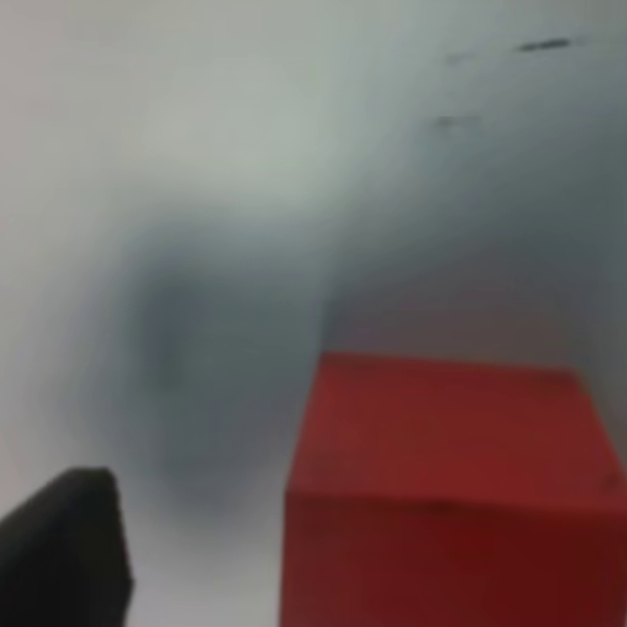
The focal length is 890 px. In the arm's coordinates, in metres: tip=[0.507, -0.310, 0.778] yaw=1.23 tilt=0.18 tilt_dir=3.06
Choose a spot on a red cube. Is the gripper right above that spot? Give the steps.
Red cube: at (460, 487)
Where the gripper would land: (422, 499)
Error right in the image: about 0.004 m
Error up in the image: about 0.010 m
Image right, in the arm's axes = (cos(yaw), sin(yaw)) = (cos(1.23), sin(1.23)) = (0.334, 0.942)
Image up, in the arm's axes = (-sin(yaw), cos(yaw)) = (-0.942, 0.334)
Move = error right * image right + error up * image up = 0.004 * (0.334, 0.942) + 0.010 * (-0.942, 0.334) = (-0.008, 0.007) m
Target = tip + move = (0.507, -0.310) + (-0.008, 0.007) = (0.499, -0.303) m
Distance to move = sqrt((-0.008)^2 + 0.007^2) = 0.011 m
Lined up (within 0.02 m)? 0.011 < 0.02, so yes
